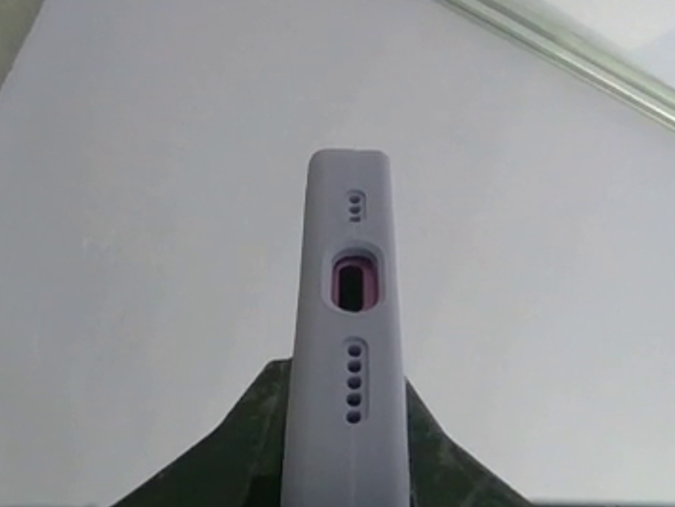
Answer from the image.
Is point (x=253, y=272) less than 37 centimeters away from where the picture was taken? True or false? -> False.
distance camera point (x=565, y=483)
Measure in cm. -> 94.1
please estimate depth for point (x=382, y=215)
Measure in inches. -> 4.6
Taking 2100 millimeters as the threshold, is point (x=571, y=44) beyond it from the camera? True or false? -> False.
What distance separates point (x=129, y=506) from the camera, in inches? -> 3.3
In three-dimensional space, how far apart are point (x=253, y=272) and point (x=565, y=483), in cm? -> 43.9
